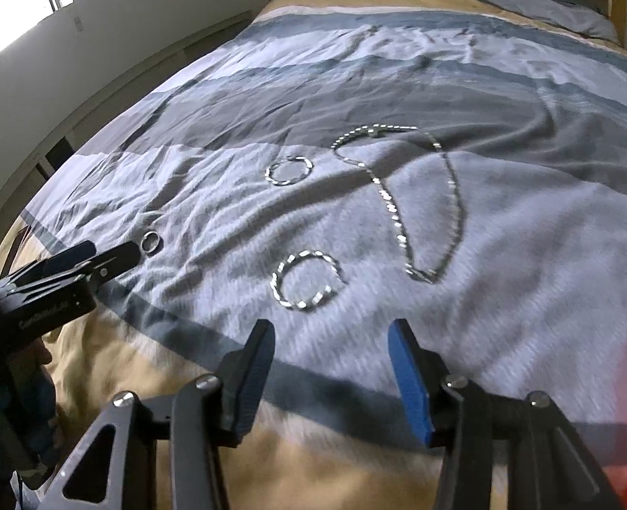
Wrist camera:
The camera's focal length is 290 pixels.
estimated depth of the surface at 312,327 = 147mm
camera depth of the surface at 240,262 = 186mm
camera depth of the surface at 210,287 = 181mm
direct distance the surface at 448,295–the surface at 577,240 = 104mm
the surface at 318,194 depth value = 204mm
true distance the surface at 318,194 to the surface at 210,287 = 97mm
